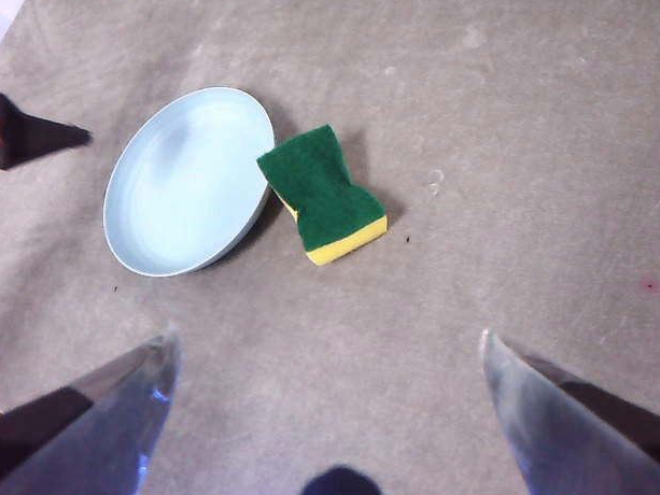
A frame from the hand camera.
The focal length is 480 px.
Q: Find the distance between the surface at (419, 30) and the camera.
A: approx. 439 mm
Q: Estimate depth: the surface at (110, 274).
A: approx. 498 mm
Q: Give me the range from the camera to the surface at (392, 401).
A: approx. 336 mm
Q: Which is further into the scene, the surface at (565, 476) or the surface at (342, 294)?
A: the surface at (342, 294)
